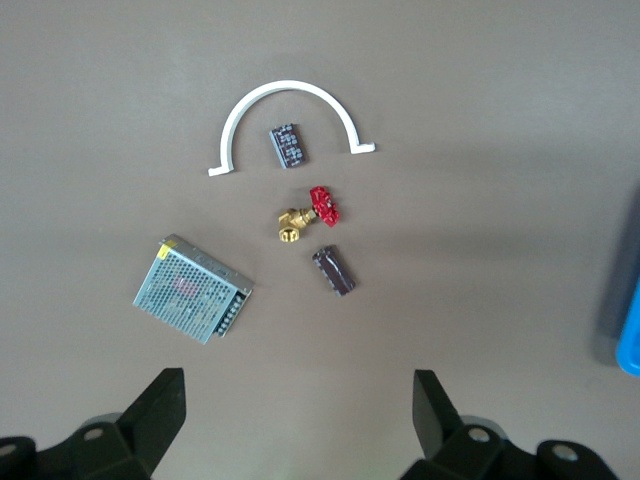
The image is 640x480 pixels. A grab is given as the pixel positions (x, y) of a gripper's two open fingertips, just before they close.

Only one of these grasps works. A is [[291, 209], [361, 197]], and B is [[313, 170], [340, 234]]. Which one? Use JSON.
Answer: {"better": "B", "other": "blocked"}

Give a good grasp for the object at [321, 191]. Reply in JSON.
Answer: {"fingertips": [[312, 210], [339, 196]]}

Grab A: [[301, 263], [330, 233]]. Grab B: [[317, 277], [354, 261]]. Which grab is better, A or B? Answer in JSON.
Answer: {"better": "B", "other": "slips"}

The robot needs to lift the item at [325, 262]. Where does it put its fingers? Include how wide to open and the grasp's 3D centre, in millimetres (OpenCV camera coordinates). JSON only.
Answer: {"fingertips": [[320, 277], [349, 259]], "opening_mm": 45, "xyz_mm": [15, 32, 508]}

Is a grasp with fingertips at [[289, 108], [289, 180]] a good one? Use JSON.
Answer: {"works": true}

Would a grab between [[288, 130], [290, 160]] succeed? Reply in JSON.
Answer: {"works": false, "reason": "too_narrow"}

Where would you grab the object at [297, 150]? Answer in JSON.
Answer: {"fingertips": [[270, 152], [308, 137]]}

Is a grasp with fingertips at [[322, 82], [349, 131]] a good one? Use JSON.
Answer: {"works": false, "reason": "finger_hits_object"}

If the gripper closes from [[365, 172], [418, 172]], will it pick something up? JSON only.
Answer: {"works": false, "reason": "misses"}

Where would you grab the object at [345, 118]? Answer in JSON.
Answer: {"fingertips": [[277, 73], [282, 100]]}

